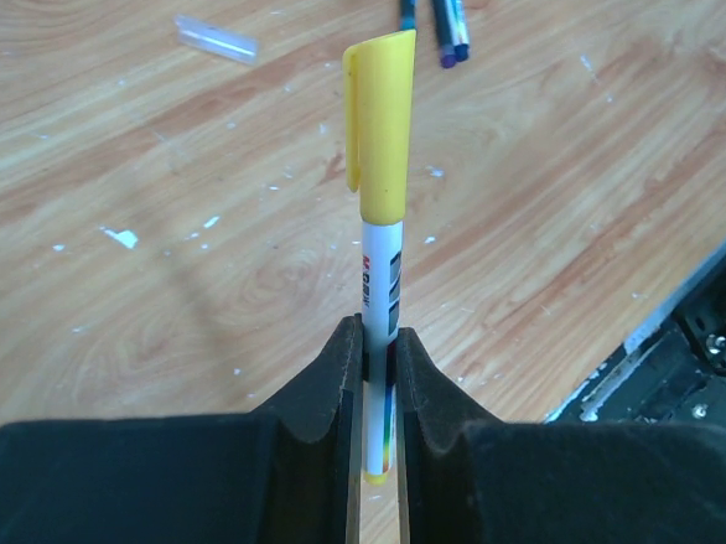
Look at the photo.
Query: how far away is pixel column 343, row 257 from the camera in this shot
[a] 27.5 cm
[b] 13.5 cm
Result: a
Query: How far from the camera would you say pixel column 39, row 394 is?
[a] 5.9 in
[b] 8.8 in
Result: b
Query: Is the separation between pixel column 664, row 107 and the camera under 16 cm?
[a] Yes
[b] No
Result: b
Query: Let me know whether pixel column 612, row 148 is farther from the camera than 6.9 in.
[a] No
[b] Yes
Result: b
